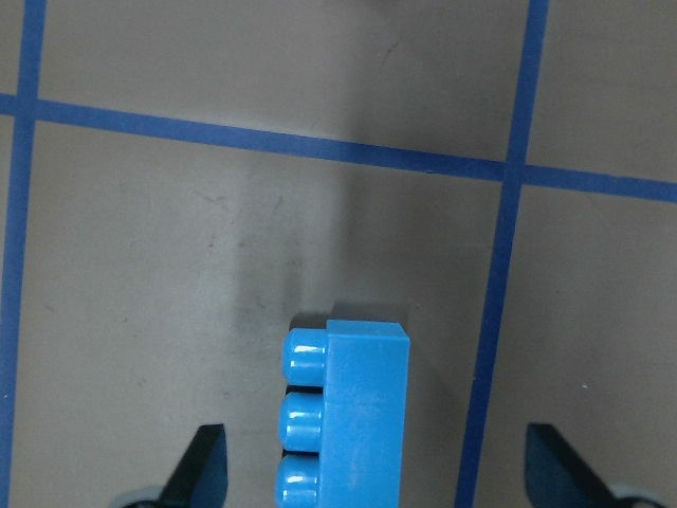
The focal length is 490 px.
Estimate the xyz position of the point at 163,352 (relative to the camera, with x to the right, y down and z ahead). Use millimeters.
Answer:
(-86, 47, 237)

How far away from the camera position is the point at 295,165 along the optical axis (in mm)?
232

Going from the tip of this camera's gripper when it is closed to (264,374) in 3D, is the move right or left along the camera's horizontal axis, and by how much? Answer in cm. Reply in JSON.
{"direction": "left", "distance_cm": 5.0}

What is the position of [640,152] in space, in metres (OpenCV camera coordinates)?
(0.146, -0.050, 0.239)

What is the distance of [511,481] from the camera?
0.826 feet

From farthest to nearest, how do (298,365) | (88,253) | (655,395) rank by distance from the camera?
(655,395) → (88,253) → (298,365)

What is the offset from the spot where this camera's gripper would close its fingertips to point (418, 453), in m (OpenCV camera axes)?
(0.027, 0.042, 0.088)

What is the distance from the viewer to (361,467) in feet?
0.700

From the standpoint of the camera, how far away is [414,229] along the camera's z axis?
0.238 meters

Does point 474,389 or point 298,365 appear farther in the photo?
point 474,389

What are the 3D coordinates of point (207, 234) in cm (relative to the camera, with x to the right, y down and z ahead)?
(-6.3, -1.0, 23.3)

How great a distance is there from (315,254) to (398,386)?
73 millimetres

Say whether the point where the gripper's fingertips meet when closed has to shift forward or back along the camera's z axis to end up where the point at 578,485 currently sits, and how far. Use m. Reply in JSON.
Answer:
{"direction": "back", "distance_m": 0.048}

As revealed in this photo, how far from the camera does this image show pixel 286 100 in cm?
22.9

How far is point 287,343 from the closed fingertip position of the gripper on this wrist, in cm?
6.8

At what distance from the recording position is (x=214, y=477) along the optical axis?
132mm

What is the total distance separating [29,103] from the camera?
224mm

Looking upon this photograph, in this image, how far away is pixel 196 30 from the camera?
22.5 cm

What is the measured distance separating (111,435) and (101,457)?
13 mm

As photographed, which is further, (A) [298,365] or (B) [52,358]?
(B) [52,358]

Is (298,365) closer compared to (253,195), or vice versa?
(298,365)

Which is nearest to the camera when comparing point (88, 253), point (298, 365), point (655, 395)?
point (298, 365)

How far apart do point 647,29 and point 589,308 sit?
0.138 meters

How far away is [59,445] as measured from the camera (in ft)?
0.784

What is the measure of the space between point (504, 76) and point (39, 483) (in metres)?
0.300

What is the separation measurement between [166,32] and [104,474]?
0.703 feet

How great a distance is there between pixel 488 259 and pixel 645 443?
5.09 inches
